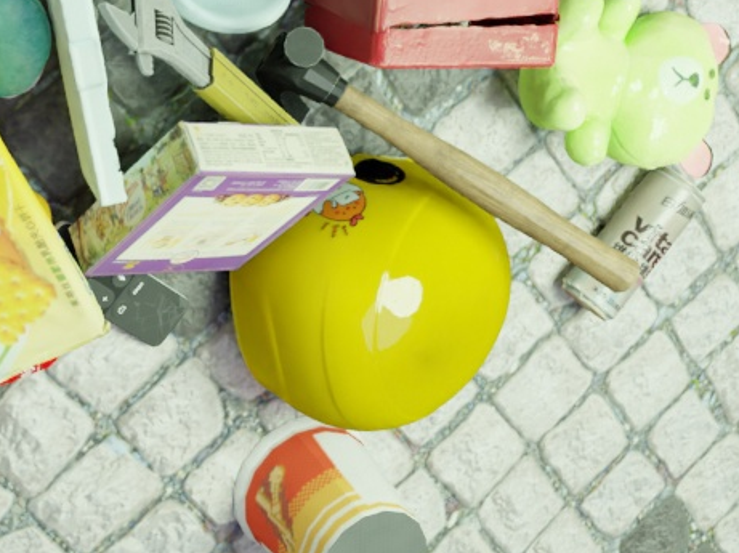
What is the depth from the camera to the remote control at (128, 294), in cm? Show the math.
Edges: (57, 230), (184, 307)
True span across the view ≈ 10.8 cm
Span in the image = √((184 - 57)² + (307 - 230)²) = 149 px
Focal length ≈ 1470 px
Distance = focal length × true span / span in the image = 1470 × 10.8 / 149 = 106.6 cm
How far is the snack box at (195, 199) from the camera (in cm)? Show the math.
Edges: (75, 251), (349, 154)
True span across the view ≈ 20.1 cm
Span in the image = √((349 - 75)² + (251 - 154)²) = 291 px
Distance = focal length × true span / span in the image = 1470 × 20.1 / 291 = 101.5 cm
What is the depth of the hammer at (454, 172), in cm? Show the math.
Edges: (279, 49), (638, 267)
True span across the view ≈ 30.1 cm
Span in the image = √((638 - 279)² + (267 - 49)²) = 420 px
Distance = focal length × true span / span in the image = 1470 × 30.1 / 420 = 105.3 cm
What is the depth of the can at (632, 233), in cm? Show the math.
Edges: (687, 169), (582, 305)
True span across the view ≈ 14.6 cm
Span in the image = √((687 - 582)² + (305 - 169)²) = 172 px
Distance = focal length × true span / span in the image = 1470 × 14.6 / 172 = 124.8 cm
